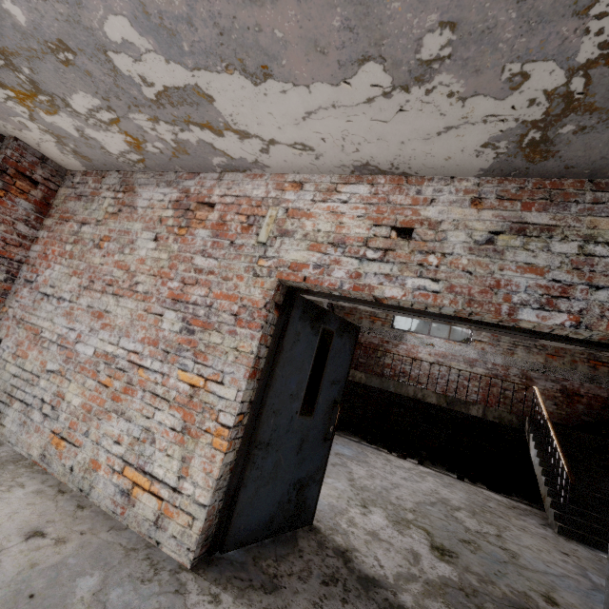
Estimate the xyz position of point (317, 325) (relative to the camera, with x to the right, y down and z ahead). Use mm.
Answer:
(127, 212, 3020)

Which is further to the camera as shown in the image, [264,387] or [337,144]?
[264,387]

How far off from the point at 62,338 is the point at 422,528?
4.83 meters

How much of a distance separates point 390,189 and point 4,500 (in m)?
3.79

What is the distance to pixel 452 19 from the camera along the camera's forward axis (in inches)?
53.0

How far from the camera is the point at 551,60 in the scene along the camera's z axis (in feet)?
4.57

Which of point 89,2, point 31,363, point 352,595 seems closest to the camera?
point 89,2

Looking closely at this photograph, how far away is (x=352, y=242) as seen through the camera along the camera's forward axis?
7.88 feet

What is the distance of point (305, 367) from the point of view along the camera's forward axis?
9.66 feet

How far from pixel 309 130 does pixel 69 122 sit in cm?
251

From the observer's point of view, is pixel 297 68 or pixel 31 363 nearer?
pixel 297 68

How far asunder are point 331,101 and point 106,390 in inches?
120

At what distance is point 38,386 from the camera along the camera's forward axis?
10.4ft

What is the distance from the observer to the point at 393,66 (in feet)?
5.29

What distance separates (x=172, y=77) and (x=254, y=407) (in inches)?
98.4

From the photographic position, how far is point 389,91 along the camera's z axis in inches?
69.2

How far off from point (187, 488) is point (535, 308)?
2.71m

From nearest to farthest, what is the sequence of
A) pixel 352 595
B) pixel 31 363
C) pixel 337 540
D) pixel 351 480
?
1. pixel 352 595
2. pixel 337 540
3. pixel 31 363
4. pixel 351 480

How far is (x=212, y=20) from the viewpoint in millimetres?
1640

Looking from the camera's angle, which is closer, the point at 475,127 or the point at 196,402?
the point at 475,127

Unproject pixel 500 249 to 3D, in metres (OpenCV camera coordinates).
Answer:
(1.30, -0.36, 2.02)

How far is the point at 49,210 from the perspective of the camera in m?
4.00

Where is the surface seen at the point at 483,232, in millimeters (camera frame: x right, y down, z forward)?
(1230, -493, 2088)
